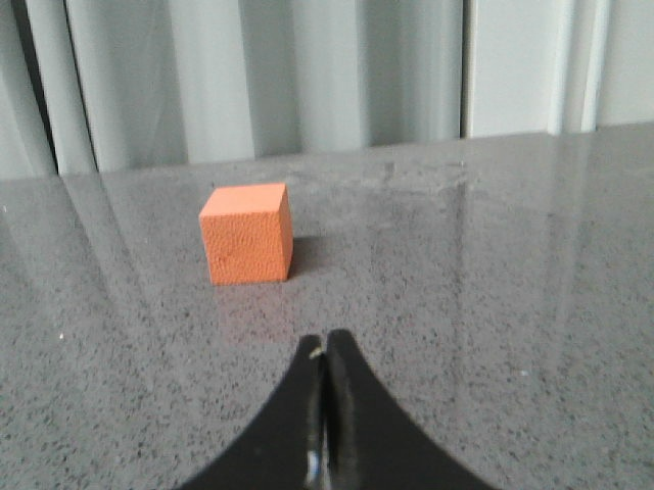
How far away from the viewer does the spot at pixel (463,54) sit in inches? roughly 27.6 in
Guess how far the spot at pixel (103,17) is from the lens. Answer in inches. roughly 25.7 in
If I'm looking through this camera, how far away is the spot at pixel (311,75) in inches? roughly 27.3 in
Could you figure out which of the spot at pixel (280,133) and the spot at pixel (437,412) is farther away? the spot at pixel (280,133)
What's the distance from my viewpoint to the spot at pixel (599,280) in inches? roughly 14.0 in
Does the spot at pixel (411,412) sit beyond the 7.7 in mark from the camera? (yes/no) yes
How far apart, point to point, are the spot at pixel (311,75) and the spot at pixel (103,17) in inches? roughly 10.8 in
